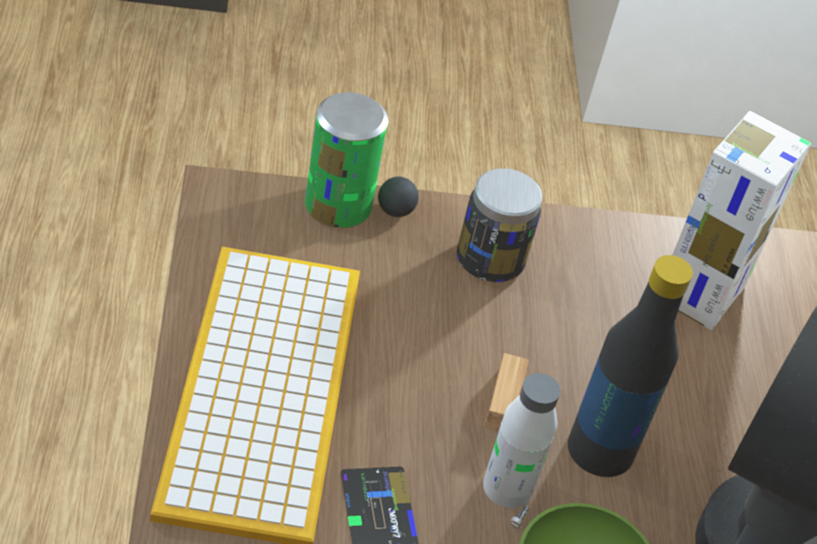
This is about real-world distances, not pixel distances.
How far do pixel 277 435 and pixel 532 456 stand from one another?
215 millimetres

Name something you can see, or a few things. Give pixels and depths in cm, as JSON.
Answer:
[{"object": "bottle", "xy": [631, 375], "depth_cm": 118.4}, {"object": "ball", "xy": [398, 196], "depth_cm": 143.2}]

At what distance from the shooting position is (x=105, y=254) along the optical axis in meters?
2.217

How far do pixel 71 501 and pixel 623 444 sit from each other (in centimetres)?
92.1

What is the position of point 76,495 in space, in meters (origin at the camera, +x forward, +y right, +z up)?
(1.925, -0.429, -0.289)

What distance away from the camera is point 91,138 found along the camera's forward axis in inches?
93.76

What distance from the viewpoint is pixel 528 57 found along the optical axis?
269.4 cm

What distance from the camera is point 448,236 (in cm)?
145.3

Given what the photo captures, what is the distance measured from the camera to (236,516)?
1.182 m

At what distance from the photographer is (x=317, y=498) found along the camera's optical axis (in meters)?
1.205

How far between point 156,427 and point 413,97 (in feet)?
4.624

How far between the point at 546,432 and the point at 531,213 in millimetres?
257

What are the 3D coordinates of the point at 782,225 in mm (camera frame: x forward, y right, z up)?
(2484, 623, 77)

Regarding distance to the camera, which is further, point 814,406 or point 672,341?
point 672,341

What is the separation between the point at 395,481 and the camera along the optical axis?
1.244m

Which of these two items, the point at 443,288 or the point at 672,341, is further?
the point at 443,288

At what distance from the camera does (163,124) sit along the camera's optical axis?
2430mm
